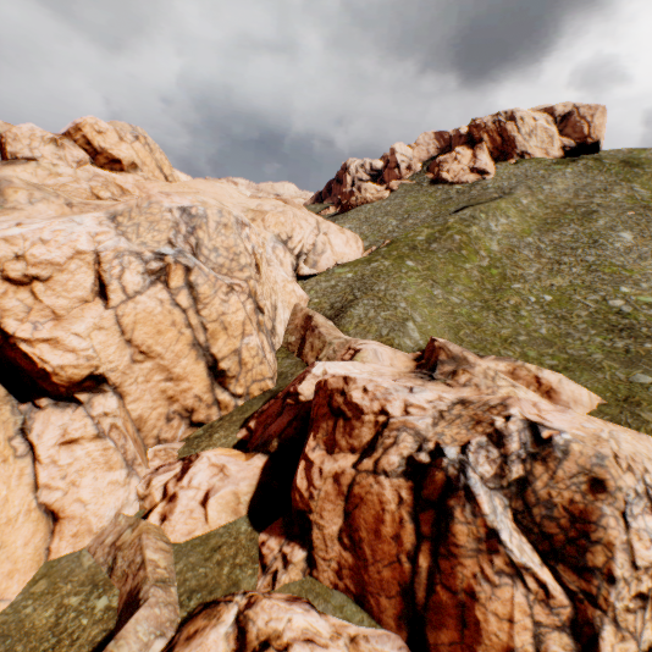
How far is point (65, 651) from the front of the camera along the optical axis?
14.4 meters

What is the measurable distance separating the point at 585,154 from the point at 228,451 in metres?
91.3

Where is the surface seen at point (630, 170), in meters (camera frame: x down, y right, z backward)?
(-27.30, 53.10, -68.23)

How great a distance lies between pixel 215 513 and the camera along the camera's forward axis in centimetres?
1955

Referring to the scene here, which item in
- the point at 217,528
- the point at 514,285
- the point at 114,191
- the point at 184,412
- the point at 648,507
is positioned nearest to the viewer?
the point at 648,507

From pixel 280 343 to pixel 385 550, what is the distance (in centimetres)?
2307

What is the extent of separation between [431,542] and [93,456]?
16975mm

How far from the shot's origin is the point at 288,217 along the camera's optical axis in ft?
143

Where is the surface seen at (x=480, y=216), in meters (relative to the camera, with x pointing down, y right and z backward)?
(-15.39, 21.55, -54.53)

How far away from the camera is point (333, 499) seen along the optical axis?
16.7m

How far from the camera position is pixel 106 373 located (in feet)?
70.3

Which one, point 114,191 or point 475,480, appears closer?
point 475,480

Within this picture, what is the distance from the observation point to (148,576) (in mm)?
16219

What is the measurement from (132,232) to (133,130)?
105 feet

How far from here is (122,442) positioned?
69.4ft

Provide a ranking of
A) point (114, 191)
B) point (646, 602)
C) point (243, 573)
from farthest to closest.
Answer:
point (114, 191) > point (243, 573) > point (646, 602)

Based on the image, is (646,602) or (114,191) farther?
(114,191)

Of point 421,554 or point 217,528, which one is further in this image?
point 217,528

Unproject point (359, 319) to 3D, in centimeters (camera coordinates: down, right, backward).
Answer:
(-69, 308, -3629)

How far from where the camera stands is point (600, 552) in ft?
41.0

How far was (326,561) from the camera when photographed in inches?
639

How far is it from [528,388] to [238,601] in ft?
69.4

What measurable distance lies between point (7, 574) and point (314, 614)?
1320 cm
